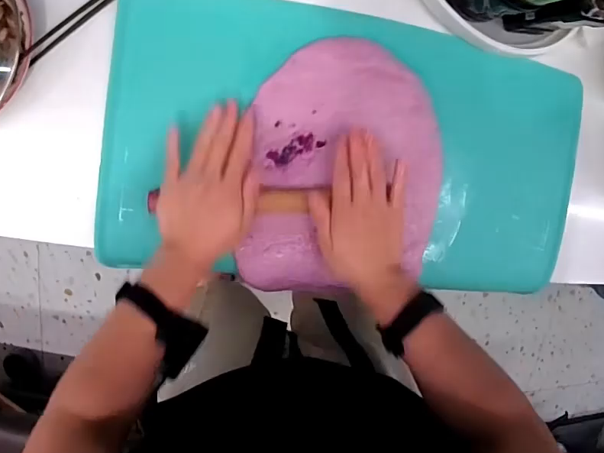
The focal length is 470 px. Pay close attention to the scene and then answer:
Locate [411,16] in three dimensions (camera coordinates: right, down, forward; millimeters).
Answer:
(137, -242, 503)

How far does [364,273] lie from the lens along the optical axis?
0.49 meters

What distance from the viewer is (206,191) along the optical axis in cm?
46.9

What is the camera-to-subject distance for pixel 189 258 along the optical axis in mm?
464

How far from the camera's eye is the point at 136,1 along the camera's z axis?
445 mm

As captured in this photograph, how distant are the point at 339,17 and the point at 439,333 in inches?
13.89

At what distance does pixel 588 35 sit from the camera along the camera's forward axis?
529mm

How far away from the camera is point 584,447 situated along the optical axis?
1.77 m

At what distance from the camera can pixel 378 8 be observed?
19.30 inches

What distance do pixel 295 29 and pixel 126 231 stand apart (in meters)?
0.30

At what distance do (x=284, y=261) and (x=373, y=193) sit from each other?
0.428 feet

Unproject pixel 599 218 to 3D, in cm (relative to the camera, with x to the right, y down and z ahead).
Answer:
(51.7, -0.6, 69.0)

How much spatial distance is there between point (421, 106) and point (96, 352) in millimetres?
425

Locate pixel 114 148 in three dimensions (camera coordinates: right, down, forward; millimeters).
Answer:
(-206, -87, 484)

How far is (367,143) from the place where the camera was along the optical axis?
0.48 meters

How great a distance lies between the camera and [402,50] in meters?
0.52
